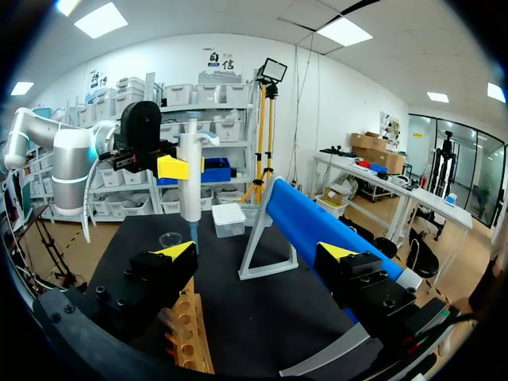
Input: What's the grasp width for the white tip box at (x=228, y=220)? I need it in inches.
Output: Around 4.3in
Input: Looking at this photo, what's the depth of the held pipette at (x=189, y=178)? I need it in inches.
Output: Around 7.5in
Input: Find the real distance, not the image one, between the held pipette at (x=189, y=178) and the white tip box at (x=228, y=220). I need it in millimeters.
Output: Around 380mm
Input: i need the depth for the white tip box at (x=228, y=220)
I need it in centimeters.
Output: Around 55.0cm
